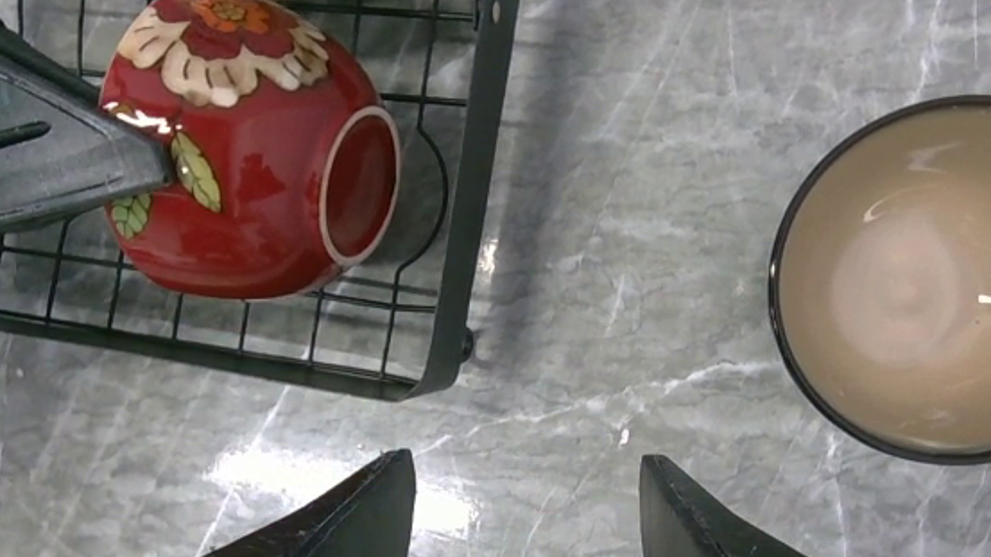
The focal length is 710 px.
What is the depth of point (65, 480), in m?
0.38
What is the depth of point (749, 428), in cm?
31.5
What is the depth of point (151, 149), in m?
0.22
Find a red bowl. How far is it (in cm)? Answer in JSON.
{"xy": [273, 124], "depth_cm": 23.2}
